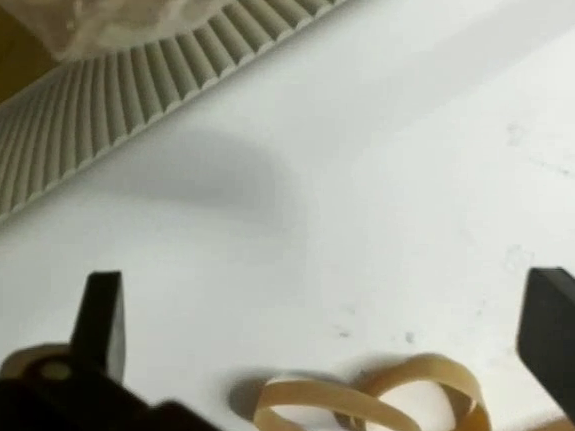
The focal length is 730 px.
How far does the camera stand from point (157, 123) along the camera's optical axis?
21.2 cm

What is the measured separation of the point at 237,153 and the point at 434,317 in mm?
90

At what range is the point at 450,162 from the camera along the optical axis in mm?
233

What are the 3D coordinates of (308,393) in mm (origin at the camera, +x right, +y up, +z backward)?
(7, -60, -249)

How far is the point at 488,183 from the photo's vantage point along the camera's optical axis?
0.238 m

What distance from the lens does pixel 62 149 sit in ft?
0.776

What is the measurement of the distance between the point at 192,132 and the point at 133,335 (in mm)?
72

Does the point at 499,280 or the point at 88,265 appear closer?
the point at 88,265

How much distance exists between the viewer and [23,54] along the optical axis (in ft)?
1.141

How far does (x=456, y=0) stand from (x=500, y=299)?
0.332 feet

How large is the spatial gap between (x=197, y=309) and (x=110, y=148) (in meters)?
0.060

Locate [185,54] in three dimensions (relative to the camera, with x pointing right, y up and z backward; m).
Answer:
(-0.034, 0.053, -0.237)

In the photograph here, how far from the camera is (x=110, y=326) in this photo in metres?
0.132

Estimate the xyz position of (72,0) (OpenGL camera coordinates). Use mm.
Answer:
(-60, 61, -201)

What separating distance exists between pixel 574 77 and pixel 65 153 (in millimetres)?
157

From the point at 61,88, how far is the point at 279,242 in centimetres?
13.5

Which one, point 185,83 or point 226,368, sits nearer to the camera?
point 185,83

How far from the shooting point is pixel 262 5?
23.4cm

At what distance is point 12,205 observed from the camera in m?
0.220

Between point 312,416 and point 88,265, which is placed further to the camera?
point 312,416

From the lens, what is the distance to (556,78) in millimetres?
227
